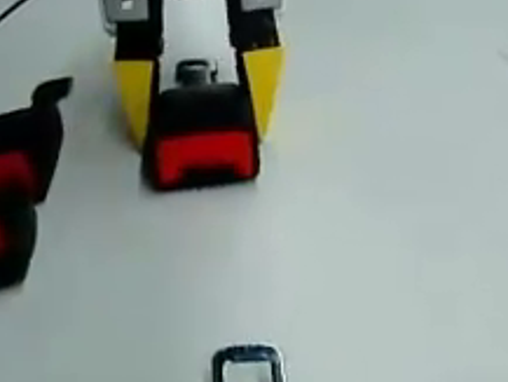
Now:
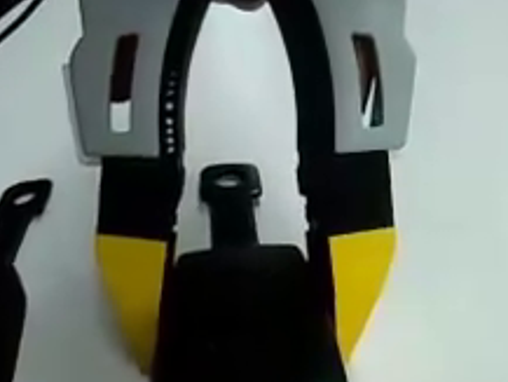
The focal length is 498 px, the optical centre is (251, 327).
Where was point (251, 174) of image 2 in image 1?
[208, 63]
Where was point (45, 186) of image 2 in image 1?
[68, 80]
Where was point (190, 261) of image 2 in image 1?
[169, 92]
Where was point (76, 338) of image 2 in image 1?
[96, 149]
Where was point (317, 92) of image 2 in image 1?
out of view
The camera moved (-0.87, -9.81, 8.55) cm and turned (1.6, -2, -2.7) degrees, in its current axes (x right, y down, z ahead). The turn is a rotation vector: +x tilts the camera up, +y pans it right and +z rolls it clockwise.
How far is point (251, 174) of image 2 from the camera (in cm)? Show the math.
Match in image 1: (208, 63)
Lens distortion: too large to triangulate
Depth by eye ≈ 22.0 cm
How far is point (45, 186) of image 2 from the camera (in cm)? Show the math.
Match in image 1: (68, 80)
Lens distortion: too large to triangulate
Depth by eye ≈ 22.7 cm
